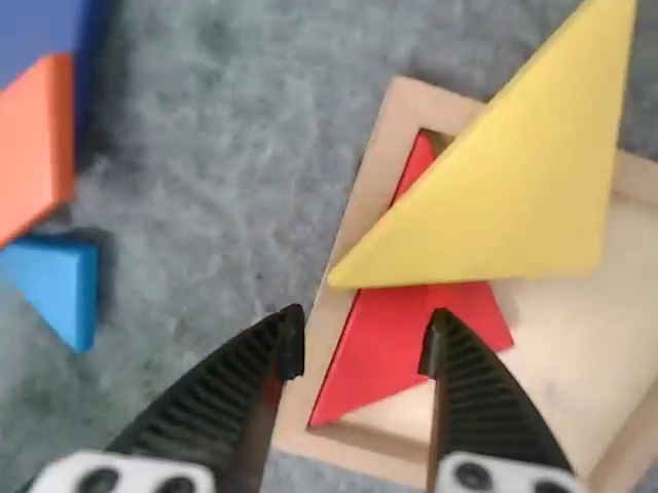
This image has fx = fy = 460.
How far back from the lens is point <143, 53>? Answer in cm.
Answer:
11.8 cm.
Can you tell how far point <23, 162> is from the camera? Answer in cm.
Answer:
11.0 cm.
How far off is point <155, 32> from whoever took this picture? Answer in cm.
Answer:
11.6 cm.
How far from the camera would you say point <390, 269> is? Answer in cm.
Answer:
12.2 cm.
